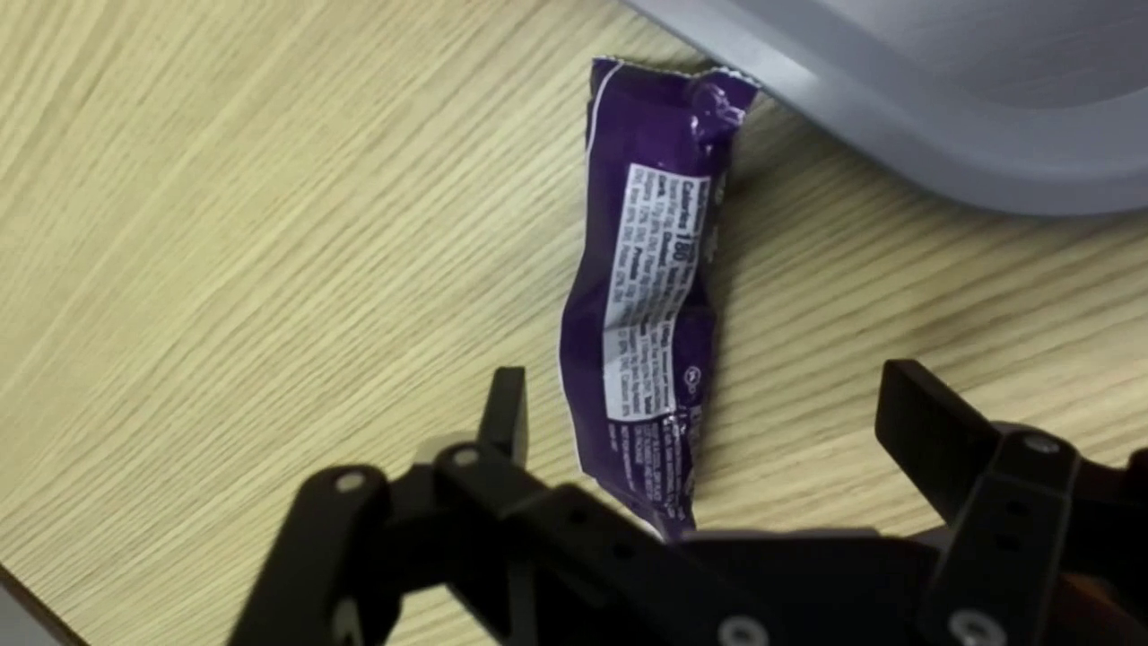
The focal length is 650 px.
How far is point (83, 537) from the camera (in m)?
0.361
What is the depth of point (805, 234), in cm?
17.5
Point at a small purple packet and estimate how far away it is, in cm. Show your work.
Pixel: (635, 346)
Endpoints: (573, 286), (710, 306)
Size in the image = √((710 − 573)² + (306 − 286)²) = 138 px
True size ≈ 3.8 cm
Depth = focal length × true size / size in the image = 650 × 3.8 / 138 = 17.9 cm
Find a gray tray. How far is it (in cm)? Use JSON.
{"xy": [982, 92], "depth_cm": 14.7}
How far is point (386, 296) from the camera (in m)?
0.226
